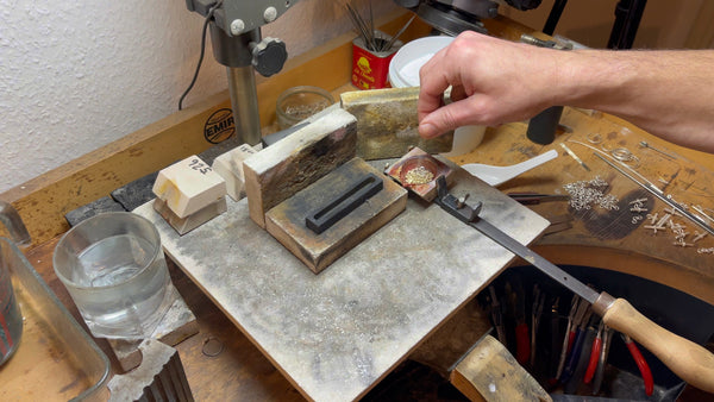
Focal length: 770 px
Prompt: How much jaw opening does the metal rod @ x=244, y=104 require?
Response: about 25 mm

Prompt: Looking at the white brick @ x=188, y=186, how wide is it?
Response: about 58 mm

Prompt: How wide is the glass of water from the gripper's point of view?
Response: about 80 mm

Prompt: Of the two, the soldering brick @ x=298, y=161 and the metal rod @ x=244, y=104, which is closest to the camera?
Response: the soldering brick

